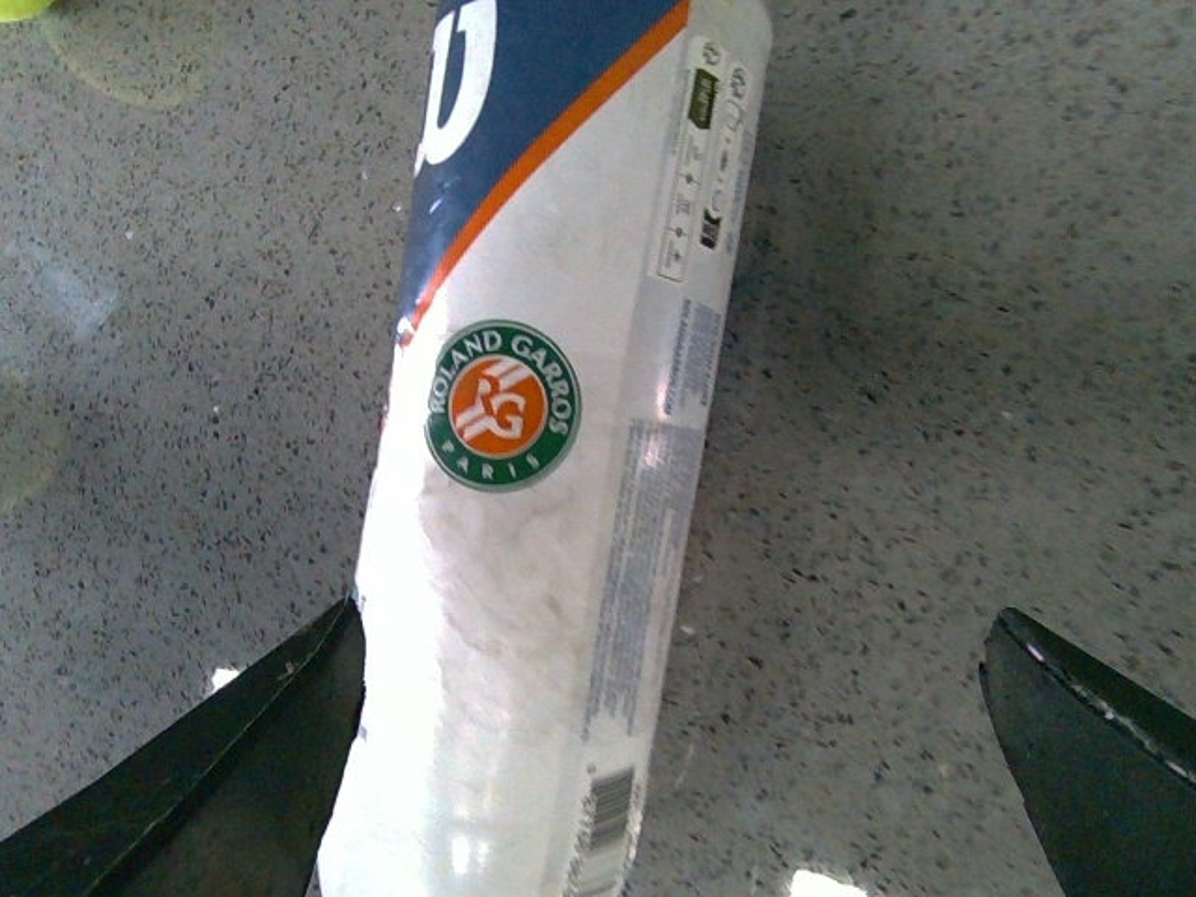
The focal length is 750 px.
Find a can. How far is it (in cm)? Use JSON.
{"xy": [544, 526], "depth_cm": 13.4}
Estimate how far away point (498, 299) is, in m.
0.13
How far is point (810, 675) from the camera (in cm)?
18.4
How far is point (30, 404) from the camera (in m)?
0.28
